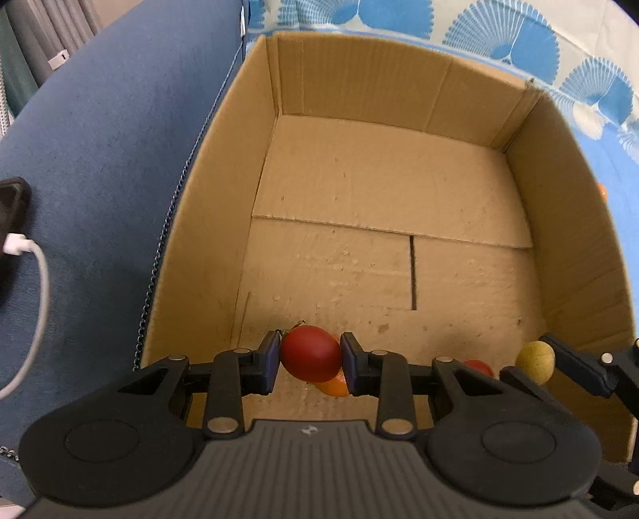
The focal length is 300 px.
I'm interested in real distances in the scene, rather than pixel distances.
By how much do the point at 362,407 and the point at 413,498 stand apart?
0.158m

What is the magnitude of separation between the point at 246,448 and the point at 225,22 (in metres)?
0.450

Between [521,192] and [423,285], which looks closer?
[423,285]

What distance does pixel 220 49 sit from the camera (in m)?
0.285

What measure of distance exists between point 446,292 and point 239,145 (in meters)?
0.191

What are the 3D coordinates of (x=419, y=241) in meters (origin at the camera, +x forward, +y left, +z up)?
(0.236, -0.089, 0.021)

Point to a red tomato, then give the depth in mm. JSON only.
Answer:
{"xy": [310, 352], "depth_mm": 126}

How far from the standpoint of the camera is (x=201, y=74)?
25.0 cm

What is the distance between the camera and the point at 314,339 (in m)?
0.130

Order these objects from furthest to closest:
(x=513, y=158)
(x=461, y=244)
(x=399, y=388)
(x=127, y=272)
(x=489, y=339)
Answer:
(x=513, y=158)
(x=461, y=244)
(x=489, y=339)
(x=127, y=272)
(x=399, y=388)

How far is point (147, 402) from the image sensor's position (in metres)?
0.062

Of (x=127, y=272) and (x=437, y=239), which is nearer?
(x=127, y=272)

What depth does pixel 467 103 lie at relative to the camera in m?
0.232

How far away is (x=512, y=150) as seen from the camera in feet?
0.842

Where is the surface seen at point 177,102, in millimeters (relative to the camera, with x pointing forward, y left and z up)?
(218, 121, 148)

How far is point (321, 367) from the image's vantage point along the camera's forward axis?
12.6 centimetres

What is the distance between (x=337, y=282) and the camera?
8.73 inches

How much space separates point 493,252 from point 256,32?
18.82 inches
